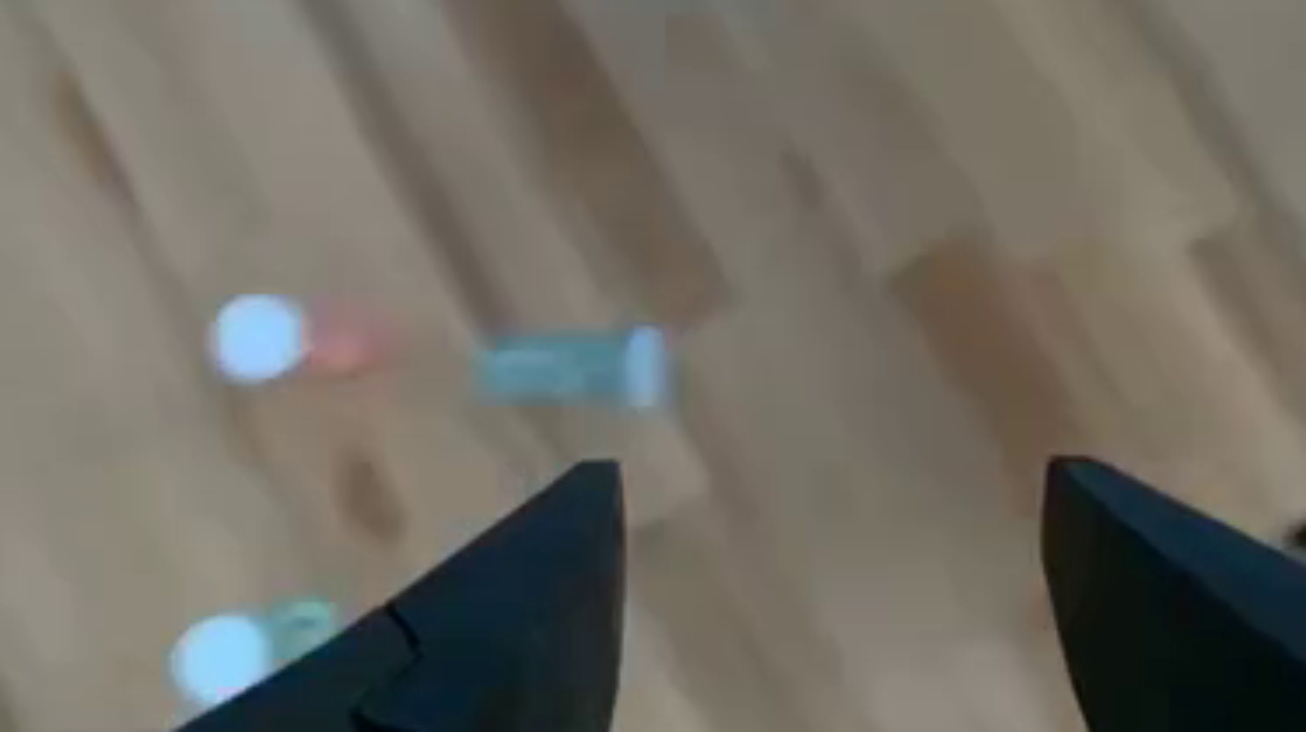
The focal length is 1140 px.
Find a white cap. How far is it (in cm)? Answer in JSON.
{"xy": [257, 341], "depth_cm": 34.9}
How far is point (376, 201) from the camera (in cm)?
41.2
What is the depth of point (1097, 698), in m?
0.094
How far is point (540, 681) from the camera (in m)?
0.074
